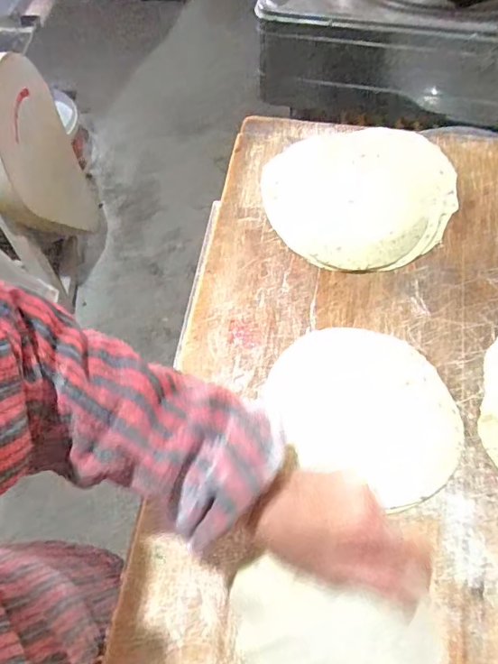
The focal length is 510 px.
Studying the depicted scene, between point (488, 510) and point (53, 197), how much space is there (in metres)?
1.144

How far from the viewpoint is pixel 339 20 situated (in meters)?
0.903

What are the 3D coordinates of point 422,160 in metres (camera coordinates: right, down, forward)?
(0.189, -0.187, 0.554)

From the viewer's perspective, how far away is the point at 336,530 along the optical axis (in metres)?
0.306

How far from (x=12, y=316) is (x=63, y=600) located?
0.246 meters

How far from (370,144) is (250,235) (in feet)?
0.549

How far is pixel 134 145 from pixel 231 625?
168.0 cm

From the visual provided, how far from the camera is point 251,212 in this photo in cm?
54.4

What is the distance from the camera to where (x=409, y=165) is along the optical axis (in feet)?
1.796

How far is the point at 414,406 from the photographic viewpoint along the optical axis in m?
0.444

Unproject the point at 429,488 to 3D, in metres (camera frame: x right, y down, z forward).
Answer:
(0.148, 0.128, 0.417)

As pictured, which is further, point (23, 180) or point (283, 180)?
point (23, 180)

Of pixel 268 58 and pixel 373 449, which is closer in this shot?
pixel 373 449

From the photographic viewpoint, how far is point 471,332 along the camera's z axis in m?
0.475

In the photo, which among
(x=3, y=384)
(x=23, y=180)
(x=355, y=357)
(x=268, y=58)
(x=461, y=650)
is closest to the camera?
(x=3, y=384)

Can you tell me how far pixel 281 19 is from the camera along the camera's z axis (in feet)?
2.995

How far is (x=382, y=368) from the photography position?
458mm

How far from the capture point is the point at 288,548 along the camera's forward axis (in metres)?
0.320

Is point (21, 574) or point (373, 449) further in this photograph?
point (373, 449)

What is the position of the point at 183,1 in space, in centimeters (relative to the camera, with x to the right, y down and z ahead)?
(-28.2, -142.7, 219.3)

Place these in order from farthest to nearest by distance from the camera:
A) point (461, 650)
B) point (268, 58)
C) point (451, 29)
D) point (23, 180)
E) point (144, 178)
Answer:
point (144, 178)
point (23, 180)
point (268, 58)
point (451, 29)
point (461, 650)

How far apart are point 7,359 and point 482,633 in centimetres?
37.9

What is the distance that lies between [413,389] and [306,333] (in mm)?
108
